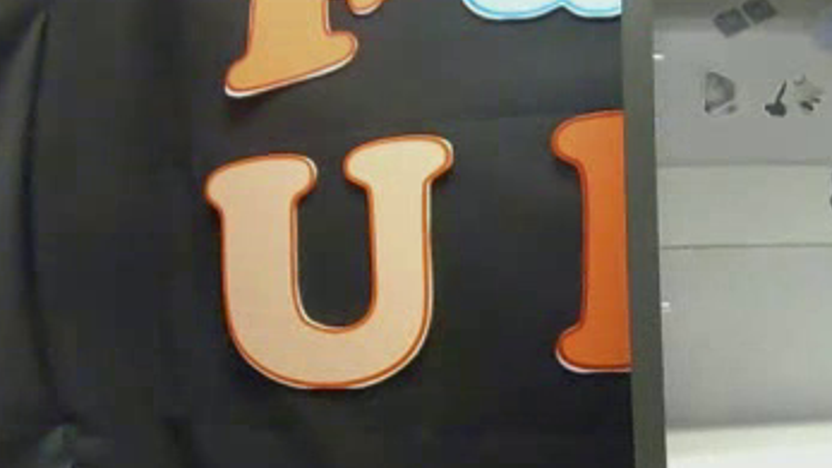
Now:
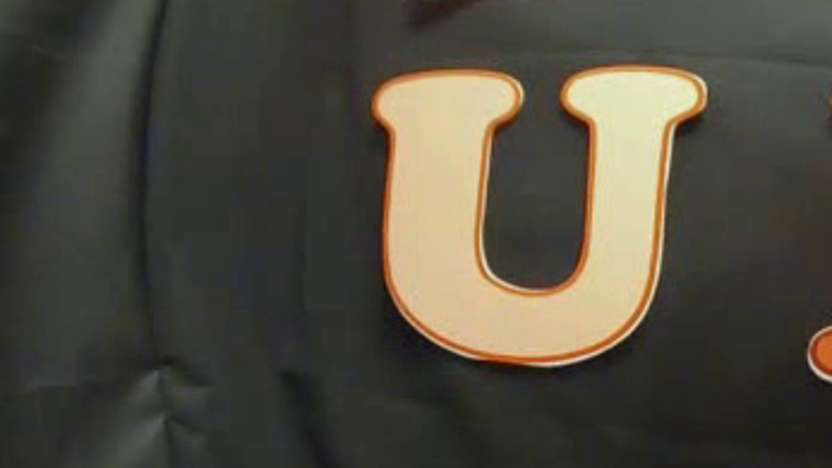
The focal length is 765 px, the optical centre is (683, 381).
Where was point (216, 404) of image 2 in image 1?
[111, 450]
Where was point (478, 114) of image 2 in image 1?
[284, 190]
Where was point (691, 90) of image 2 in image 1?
[441, 151]
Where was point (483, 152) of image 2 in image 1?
[290, 221]
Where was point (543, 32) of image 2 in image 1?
[329, 114]
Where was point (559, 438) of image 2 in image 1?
[377, 445]
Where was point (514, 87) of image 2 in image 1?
[308, 165]
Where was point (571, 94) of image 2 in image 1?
[352, 166]
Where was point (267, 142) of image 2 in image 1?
[128, 227]
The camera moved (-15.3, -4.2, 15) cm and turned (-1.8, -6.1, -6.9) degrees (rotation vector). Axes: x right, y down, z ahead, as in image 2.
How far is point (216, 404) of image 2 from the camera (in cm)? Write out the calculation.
Same point in image 1: (111, 450)
Lens distortion: too large to triangulate
Depth by eye ≈ 70.5 cm
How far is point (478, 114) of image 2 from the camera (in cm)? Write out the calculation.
Same point in image 1: (284, 190)
Lens distortion: too large to triangulate
Depth by eye ≈ 67.5 cm
